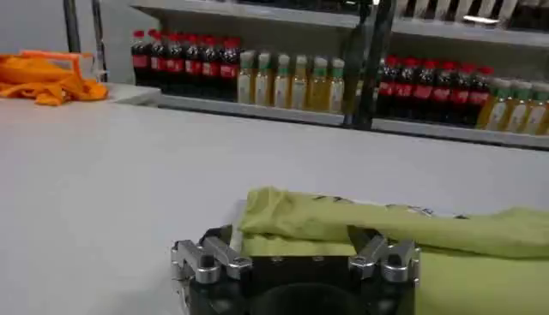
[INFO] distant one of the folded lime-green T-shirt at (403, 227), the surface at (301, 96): the surface at (301, 96)
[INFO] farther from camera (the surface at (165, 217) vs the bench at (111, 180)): the bench at (111, 180)
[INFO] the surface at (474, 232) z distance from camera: 24.8 cm
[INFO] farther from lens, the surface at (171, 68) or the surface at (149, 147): the surface at (171, 68)
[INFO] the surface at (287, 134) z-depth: 54.3 cm
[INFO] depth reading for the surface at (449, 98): 109.0 cm
